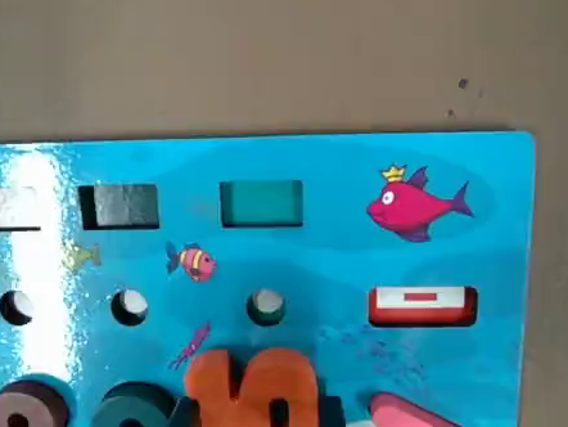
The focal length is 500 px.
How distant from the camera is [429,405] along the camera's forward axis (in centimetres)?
15.8

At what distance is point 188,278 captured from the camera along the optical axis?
0.16m

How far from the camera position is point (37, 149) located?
0.509 ft

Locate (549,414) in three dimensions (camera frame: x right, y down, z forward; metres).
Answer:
(0.088, 0.067, 0.159)

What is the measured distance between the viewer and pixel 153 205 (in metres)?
0.16

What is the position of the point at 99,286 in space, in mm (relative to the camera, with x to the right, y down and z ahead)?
(-60, 24, 160)

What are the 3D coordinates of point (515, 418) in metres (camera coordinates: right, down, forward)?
(0.076, 0.067, 0.156)

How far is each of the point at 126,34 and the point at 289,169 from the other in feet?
0.21

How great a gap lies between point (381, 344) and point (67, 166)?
113mm

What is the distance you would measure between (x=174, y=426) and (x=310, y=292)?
56 millimetres

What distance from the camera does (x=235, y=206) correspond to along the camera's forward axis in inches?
6.08

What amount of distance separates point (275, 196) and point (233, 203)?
0.01 metres

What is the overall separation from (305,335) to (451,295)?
4.8 centimetres

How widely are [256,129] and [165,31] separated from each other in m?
0.04

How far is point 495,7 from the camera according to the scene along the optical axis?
0.14 metres

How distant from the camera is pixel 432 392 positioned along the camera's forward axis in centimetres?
15.7

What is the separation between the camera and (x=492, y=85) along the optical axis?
14.6 centimetres

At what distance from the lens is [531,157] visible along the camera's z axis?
0.14 meters
